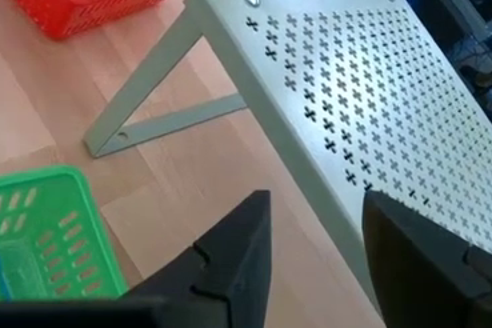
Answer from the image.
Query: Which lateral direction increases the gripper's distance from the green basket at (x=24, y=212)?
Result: right
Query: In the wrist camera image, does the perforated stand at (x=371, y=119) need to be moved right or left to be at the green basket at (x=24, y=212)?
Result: left
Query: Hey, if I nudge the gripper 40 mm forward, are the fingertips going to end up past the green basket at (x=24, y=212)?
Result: no
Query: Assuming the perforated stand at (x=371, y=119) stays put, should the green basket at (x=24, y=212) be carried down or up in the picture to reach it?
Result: up
